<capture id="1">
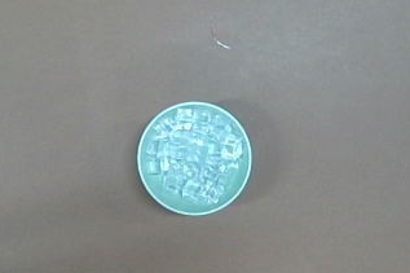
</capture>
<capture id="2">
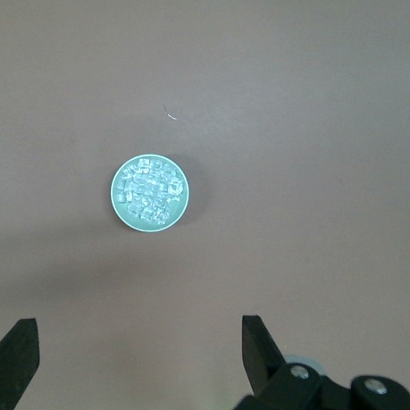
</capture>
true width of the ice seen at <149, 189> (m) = 0.105
